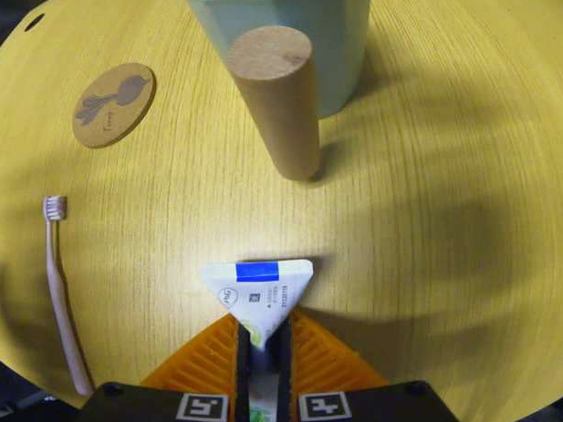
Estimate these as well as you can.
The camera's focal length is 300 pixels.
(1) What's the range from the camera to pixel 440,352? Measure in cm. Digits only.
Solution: 12.6
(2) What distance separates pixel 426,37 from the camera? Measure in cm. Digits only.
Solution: 15.6
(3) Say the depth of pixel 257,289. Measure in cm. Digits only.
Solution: 12.1
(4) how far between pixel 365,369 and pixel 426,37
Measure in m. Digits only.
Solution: 0.228
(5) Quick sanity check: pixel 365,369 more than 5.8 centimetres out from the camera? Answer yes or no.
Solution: Yes.
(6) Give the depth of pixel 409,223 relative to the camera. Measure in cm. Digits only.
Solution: 14.1
